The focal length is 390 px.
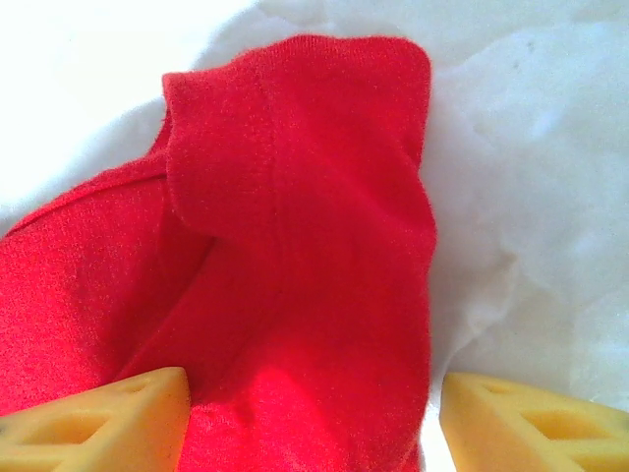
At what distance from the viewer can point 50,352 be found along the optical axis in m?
0.111

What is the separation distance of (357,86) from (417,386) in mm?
65

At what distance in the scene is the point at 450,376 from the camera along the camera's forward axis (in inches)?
3.48

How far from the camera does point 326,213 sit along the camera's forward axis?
0.081 metres

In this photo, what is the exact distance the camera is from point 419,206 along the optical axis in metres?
0.081

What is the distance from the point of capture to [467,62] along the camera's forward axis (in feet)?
0.266

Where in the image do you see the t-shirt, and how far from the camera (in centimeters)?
[295,196], 8.1 centimeters

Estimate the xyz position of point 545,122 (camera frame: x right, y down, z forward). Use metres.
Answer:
(0.047, -0.024, 0.078)

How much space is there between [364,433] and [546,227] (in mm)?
58

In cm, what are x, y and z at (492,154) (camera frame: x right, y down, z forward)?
(3.8, -1.8, 8.2)

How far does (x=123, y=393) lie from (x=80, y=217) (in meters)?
0.057

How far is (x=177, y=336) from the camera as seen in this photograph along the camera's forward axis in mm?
94

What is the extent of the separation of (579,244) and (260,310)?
0.229 ft

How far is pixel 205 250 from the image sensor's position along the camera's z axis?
0.098m

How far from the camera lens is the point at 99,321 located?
10.5cm
